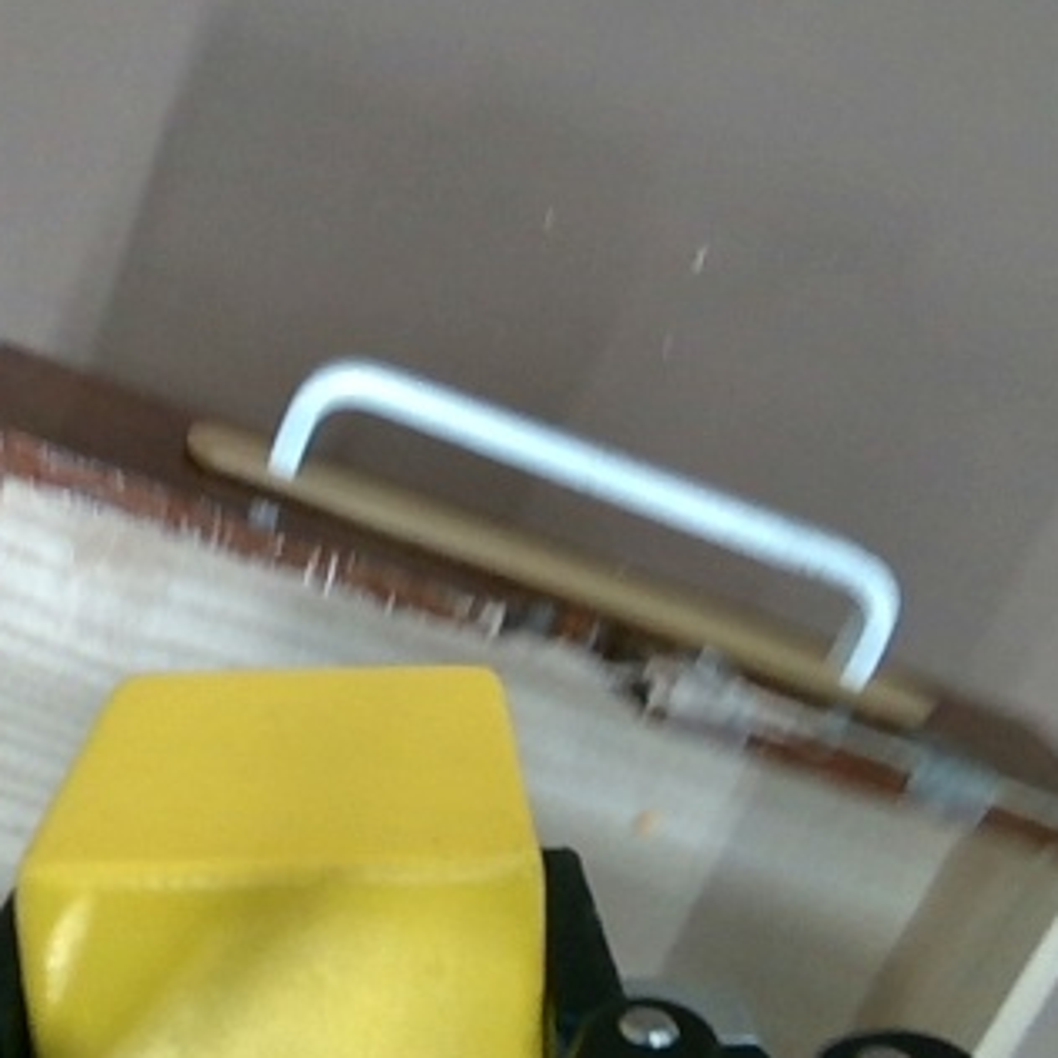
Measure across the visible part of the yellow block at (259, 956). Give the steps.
Real size ~ 5.2 cm
Edges: (22, 962), (544, 949)
Apparent size = sqrt((544 - 22)**2 + (962 - 949)**2) = 522 px
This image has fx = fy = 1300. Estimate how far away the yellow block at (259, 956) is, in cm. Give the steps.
Distance = focal length * real size / apparent size = 1300 * 5.2 / 522 = 13.0 cm
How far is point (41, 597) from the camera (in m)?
0.364
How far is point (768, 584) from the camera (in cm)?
48.9
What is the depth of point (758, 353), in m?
0.467
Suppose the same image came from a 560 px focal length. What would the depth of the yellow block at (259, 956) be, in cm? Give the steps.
Distance = focal length * real size / apparent size = 560 * 5.2 / 522 = 5.6 cm
